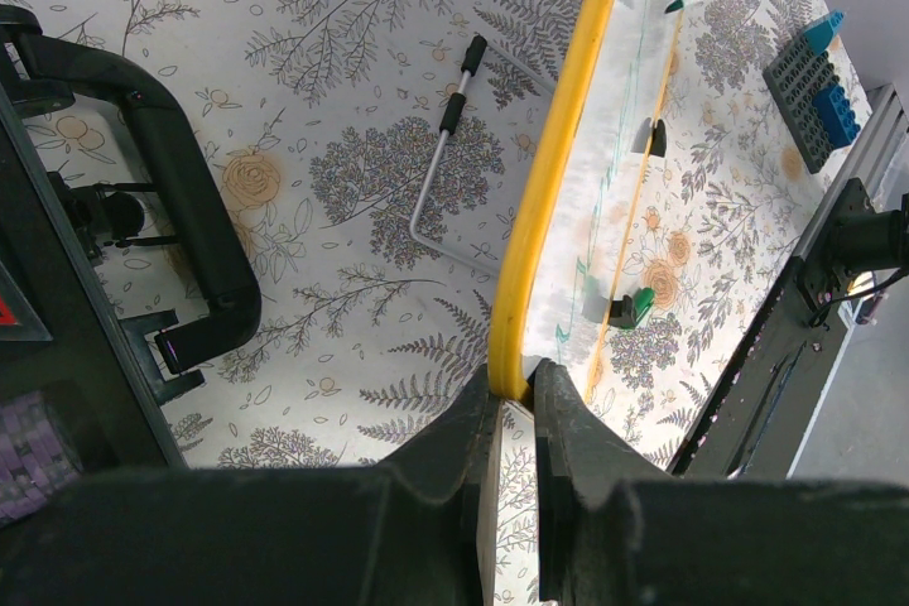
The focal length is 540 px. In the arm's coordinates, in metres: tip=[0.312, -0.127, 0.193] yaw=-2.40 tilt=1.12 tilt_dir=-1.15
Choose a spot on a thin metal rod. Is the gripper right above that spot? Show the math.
Thin metal rod: at (442, 139)
Spot straight below the gripper: (345, 382)
Error right in the image ≈ 0.051 m
Error up in the image ≈ 0.154 m
Image right, in the arm's axes = (cos(yaw), sin(yaw)) = (cos(-2.40), sin(-2.40)) = (-0.737, -0.675)
Image up, in the arm's axes = (-sin(yaw), cos(yaw)) = (0.675, -0.737)
Move = error right × image right + error up × image up = 0.051 × (-0.737, -0.675) + 0.154 × (0.675, -0.737) = (0.066, -0.148) m
Goal = tip + move = (0.312, -0.127) + (0.066, -0.148) = (0.378, -0.275) m
Length of the move = √(0.066² + (-0.148)²) = 0.162 m
Lined up (within 0.02 m)? 0.162 ≥ 0.02, so no
